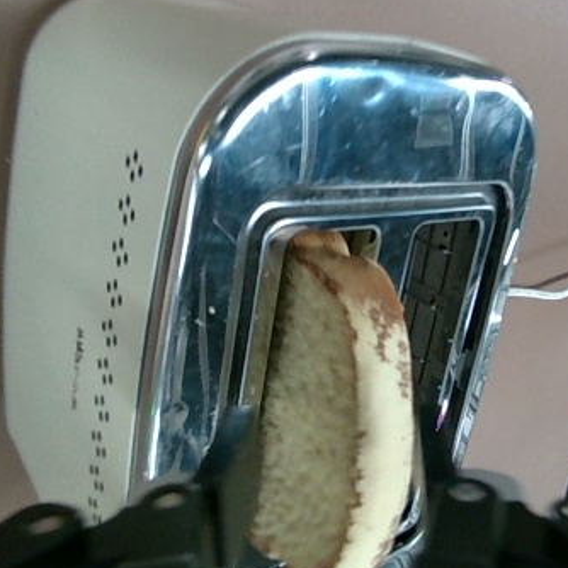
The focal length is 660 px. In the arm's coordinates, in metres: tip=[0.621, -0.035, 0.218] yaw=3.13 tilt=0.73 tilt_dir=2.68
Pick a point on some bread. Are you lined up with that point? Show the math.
Bread: at (327, 410)
Where the gripper would land if lowered vertically: (254, 362)
Gap right in the image ≈ 0.008 m
Gap up in the image ≈ -0.006 m
Image right, in the arm's axes = (cos(yaw), sin(yaw)) = (cos(3.13), sin(3.13)) = (-1.000, 0.012)
Image up, in the arm's axes = (-sin(yaw), cos(yaw)) = (-0.012, -1.000)
Move = gap right · image right + gap up · image up = 0.008 · (-1.000, 0.012) + (-0.006) · (-0.012, -1.000) = (-0.008, 0.006) m
New position = tip + move = (0.621, -0.035) + (-0.008, 0.006) = (0.613, -0.029) m
Distance to move = √((-0.008)² + 0.006²) = 0.010 m
Lined up (within 0.02 m)? 0.010 < 0.02, so yes
